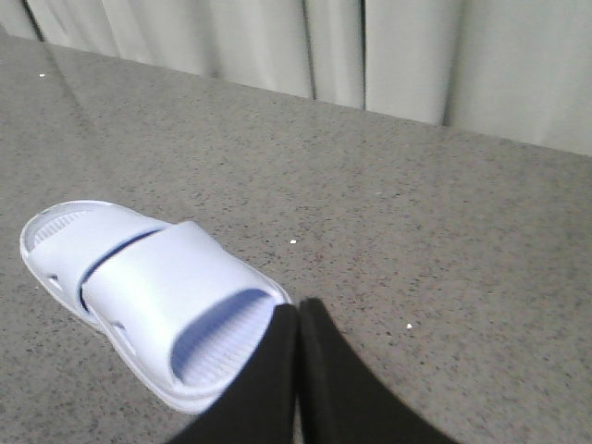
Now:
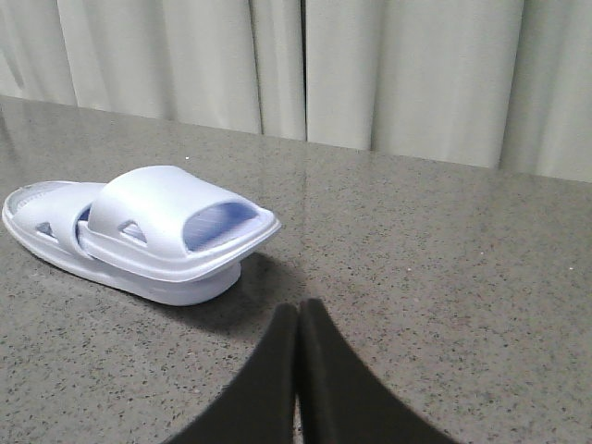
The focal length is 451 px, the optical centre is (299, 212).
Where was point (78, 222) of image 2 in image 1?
[82, 286]
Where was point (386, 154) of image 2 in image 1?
[462, 133]
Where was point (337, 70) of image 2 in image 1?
[401, 27]
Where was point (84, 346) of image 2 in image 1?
[91, 431]
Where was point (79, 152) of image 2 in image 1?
[116, 130]
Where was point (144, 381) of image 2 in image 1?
out of view
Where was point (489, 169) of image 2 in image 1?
out of view
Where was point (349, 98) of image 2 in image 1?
[416, 61]
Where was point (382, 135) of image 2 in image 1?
[460, 105]
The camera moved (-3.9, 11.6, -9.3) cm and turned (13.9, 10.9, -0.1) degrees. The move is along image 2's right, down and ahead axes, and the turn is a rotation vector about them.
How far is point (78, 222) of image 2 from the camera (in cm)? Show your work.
Same point in image 1: (82, 286)
Lens distortion: small
With the camera's turn undone = (82, 286) rotated by (-13.9, -10.9, 0.1) degrees = (-60, 423)
Disparity in y = 423 − 222 = 201 px
Pixels from centre = 423 − 212 = 211 px
Depth = (focal length × move down − pixels from centre × move ahead) / disparity = (451 × 11.6 − 211 × (-9.3)) / 201 = (5231.6 − (-1962.3)) / 201 = 7193.9 / 201 = 35.8 cm
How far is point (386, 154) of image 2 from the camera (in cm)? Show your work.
Same point in image 1: (462, 133)
Lens distortion: small
With the camera's turn undone = (462, 133) rotated by (-13.9, -10.9, 0.1) degrees = (369, 245)
Disparity in y = 245 − 154 = 91 px
Pixels from centre = 245 − 212 = 33 px
Depth = (focal length × move down − pixels from centre × move ahead) / disparity = (451 × 11.6 − 33 × (-9.3)) / 91 = (5231.6 − (-306.9)) / 91 = 5538.5 / 91 = 60.9 cm
